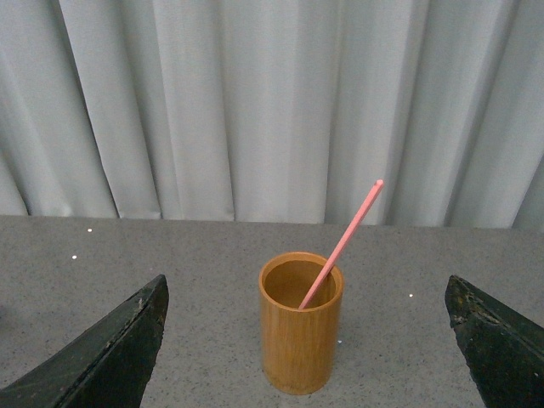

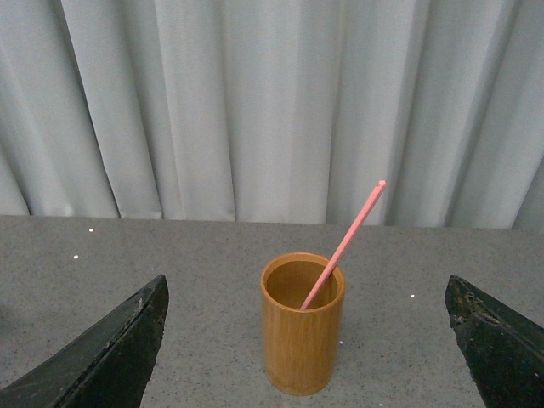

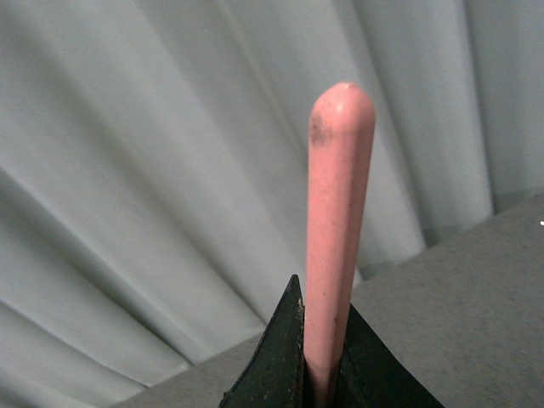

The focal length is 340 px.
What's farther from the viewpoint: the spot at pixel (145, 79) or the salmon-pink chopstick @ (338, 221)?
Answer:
The spot at pixel (145, 79).
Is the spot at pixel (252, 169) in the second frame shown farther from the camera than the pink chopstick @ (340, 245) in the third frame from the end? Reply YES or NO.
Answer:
YES.
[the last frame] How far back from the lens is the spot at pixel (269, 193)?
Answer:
414 mm.
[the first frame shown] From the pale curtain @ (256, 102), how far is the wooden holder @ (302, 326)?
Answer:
362 mm.
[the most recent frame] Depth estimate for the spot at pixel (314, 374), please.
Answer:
72 mm.
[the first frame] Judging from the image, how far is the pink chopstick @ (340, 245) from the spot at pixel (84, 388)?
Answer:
277 mm.
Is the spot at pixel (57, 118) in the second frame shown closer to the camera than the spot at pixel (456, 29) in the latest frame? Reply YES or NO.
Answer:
NO.
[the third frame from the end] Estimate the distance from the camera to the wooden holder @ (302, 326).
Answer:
293 mm.
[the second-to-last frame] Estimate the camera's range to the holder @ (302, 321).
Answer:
290 mm.
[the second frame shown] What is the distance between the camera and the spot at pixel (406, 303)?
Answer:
458 mm.
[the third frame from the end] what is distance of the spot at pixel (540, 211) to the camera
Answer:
626 mm.
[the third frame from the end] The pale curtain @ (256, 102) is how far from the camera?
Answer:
530 mm.
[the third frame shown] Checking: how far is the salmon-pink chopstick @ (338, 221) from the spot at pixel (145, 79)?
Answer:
316 mm.
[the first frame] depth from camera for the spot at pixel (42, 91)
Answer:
518 mm.
